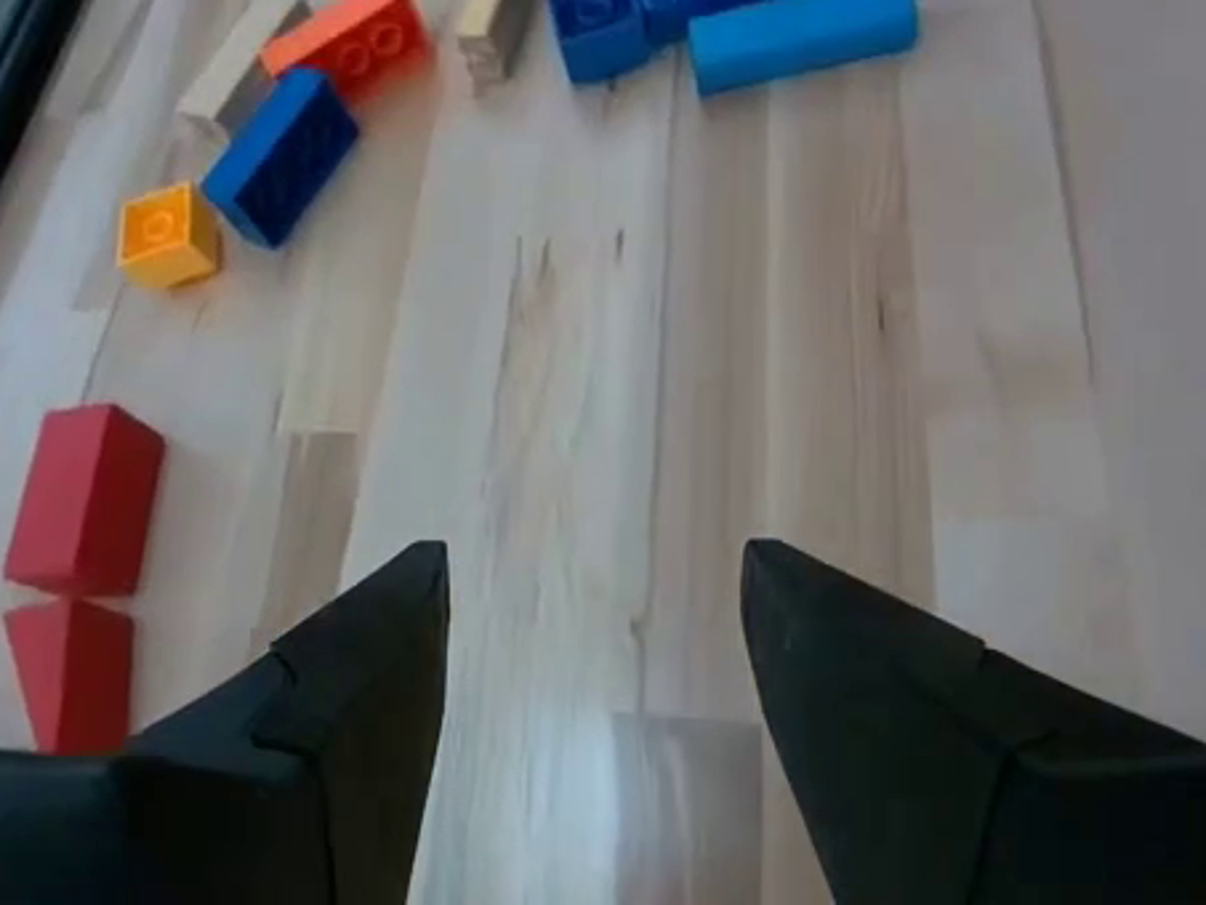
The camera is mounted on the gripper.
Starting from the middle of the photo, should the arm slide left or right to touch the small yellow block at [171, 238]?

left

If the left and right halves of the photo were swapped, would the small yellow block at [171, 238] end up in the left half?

no

